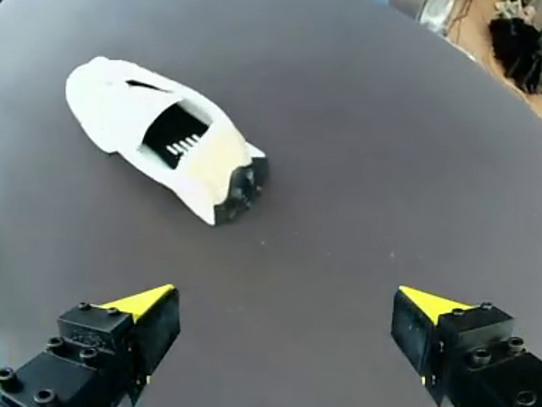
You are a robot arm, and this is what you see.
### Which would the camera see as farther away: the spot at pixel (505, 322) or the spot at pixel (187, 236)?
the spot at pixel (187, 236)

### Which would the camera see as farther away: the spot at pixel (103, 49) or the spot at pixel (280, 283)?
the spot at pixel (103, 49)

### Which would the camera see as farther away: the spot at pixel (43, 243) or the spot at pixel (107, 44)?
the spot at pixel (107, 44)

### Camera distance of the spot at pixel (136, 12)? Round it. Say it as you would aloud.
thirty-nine centimetres

